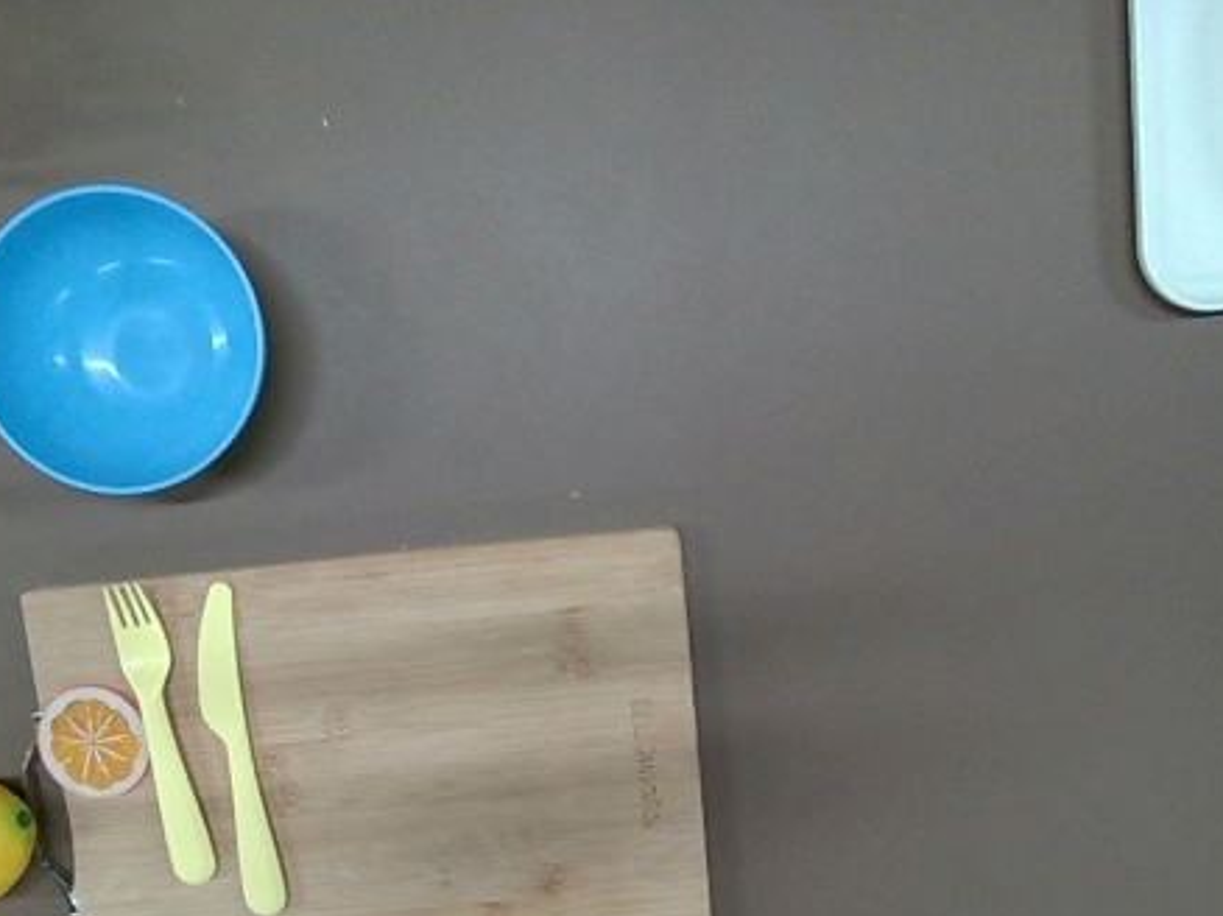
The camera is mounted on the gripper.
**From one position equally far from both, which of the cutting board @ (473, 713) or the orange @ (87, 733) would only fit entirely in the frame at a wider zoom?**
The cutting board.

**Is the statement that the cutting board @ (473, 713) outsizes the orange @ (87, 733) in real life untrue?**
No.

**Pushing the orange @ (87, 733) rightward: does that bring it nearer the image centre?**
Yes.

